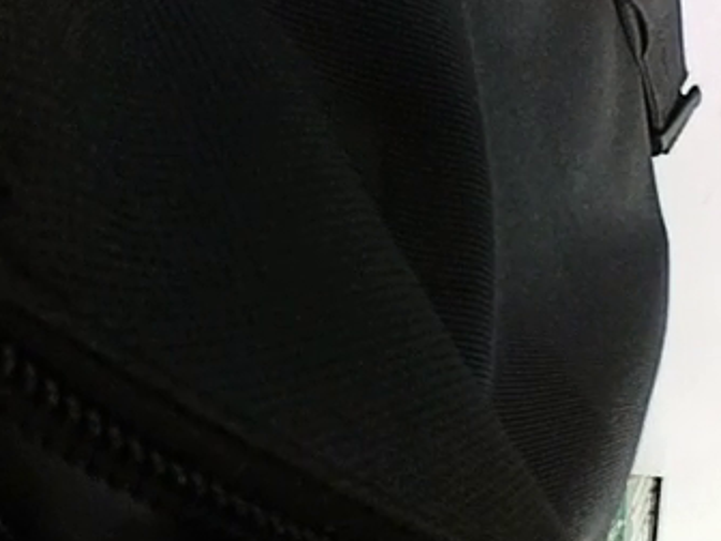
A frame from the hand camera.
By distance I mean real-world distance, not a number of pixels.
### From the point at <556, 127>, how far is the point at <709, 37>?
41.8cm.

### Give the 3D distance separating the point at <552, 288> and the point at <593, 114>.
5.2cm.

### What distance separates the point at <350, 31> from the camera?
11.4cm.

